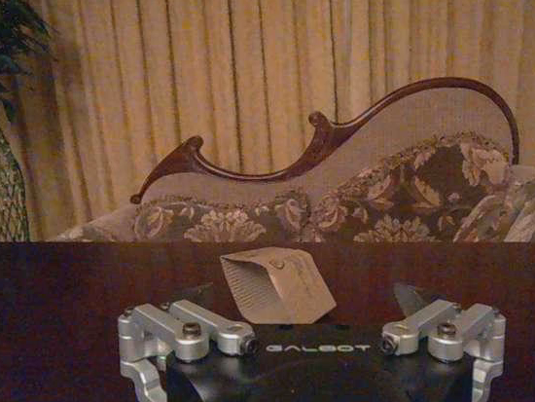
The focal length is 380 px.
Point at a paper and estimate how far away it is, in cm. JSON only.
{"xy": [276, 283], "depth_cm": 29.9}
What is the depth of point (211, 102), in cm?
220.7
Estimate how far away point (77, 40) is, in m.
2.217
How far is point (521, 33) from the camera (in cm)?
190.6
